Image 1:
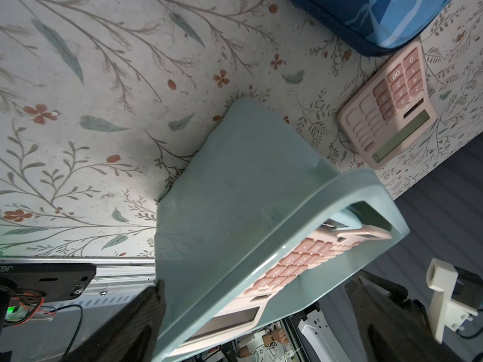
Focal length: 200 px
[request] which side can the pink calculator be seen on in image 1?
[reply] Right
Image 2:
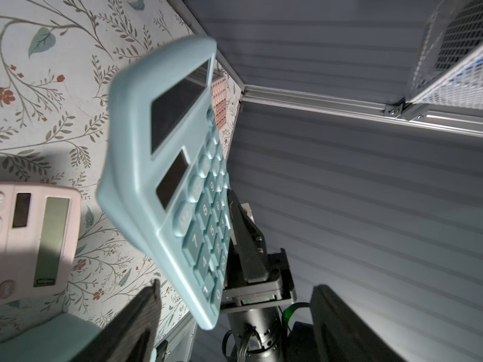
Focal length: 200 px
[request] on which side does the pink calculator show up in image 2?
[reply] Left
